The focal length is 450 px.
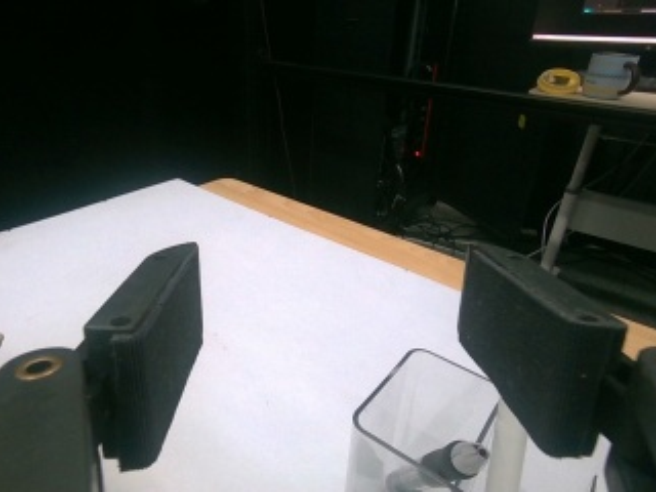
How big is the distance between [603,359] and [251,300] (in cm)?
36.6

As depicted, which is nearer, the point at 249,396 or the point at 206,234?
the point at 249,396

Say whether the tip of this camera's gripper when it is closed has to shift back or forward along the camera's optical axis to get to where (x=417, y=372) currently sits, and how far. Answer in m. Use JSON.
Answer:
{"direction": "forward", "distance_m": 0.109}

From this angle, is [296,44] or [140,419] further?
[296,44]

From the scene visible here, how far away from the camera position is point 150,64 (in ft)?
3.93

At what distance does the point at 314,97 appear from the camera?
1.46 m

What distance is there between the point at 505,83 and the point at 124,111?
1.46 m

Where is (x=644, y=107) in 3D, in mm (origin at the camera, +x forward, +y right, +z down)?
(1081, 716, -315)

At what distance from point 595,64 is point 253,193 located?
0.92 m

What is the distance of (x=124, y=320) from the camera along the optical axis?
6.6 centimetres

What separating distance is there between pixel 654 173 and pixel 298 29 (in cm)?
141.3

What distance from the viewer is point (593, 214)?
64.89 inches

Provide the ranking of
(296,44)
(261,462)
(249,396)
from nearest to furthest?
(261,462) → (249,396) → (296,44)

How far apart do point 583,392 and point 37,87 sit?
3.996 feet

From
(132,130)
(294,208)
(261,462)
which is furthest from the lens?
(132,130)

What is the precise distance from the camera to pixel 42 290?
1.308 feet

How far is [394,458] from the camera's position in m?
0.17

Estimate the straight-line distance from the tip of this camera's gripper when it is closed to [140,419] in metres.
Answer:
0.06

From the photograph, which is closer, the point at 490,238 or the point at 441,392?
the point at 441,392

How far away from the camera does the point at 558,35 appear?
4.731 feet

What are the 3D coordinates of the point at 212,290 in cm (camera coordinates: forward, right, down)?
(42.6, -11.3, 4.3)

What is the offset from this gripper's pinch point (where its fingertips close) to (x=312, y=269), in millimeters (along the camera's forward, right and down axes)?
(361, -15, 19)

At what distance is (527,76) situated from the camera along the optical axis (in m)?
1.77

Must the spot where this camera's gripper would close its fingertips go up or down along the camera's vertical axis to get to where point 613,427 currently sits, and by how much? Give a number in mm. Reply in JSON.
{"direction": "down", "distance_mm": 21}

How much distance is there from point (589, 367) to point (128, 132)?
132.5cm

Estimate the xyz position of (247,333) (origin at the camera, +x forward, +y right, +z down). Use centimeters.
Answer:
(37.6, -7.0, 7.4)

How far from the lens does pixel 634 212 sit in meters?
1.59
